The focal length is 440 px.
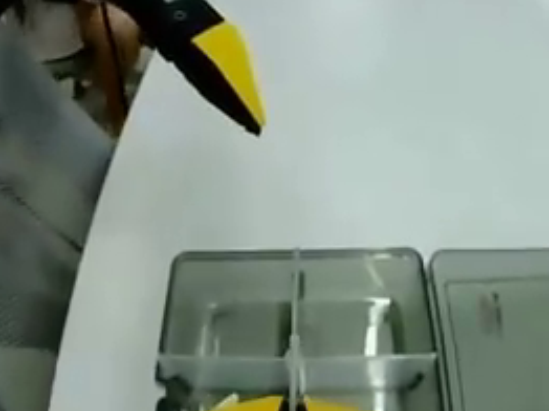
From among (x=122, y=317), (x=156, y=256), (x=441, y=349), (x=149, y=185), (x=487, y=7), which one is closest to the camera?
(x=441, y=349)

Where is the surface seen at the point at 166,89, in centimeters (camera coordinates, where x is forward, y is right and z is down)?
(36.6, -9.4, -10.0)

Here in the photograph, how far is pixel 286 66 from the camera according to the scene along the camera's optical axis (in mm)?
371

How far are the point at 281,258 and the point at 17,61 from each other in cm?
22.4

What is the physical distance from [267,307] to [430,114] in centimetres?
19.5

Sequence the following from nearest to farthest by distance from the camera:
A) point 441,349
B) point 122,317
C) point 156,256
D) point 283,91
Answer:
point 441,349 < point 122,317 < point 156,256 < point 283,91

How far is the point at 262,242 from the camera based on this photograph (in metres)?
0.264

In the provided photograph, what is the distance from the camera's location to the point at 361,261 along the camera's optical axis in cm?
20.1

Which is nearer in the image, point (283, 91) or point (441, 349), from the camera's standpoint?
point (441, 349)

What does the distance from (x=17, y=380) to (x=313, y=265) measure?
0.608 ft

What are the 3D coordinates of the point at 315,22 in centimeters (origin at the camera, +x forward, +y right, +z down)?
(41.5, 4.0, -18.3)

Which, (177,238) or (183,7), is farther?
(177,238)

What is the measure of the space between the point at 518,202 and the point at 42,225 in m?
0.321

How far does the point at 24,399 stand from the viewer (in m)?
0.211

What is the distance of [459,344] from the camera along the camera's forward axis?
18.4 centimetres

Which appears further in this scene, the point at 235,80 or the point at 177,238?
the point at 177,238

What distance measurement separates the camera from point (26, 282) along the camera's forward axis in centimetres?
25.1

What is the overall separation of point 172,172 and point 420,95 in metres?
0.201

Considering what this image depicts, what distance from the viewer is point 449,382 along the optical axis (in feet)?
0.540

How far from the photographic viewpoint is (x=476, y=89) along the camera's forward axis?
336 mm

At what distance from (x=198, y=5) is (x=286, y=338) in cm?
16.8

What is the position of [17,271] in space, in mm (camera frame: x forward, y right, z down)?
(248, -164, 42)

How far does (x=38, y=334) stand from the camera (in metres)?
0.242
